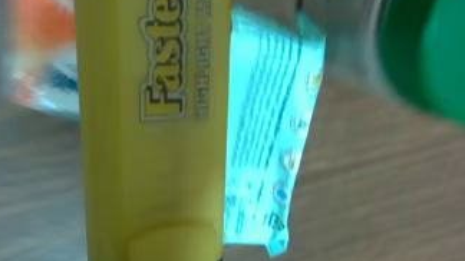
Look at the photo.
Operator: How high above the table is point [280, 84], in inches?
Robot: 1.2 inches.
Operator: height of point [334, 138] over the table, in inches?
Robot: 0.0 inches.
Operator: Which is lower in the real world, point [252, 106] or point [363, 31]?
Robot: Point [252, 106].
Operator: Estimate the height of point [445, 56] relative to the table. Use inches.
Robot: 3.2 inches.
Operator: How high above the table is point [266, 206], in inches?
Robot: 0.9 inches.
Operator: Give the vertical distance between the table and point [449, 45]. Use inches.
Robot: 3.2 inches.
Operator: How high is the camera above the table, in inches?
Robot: 8.2 inches.
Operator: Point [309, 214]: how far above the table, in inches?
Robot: 0.0 inches.
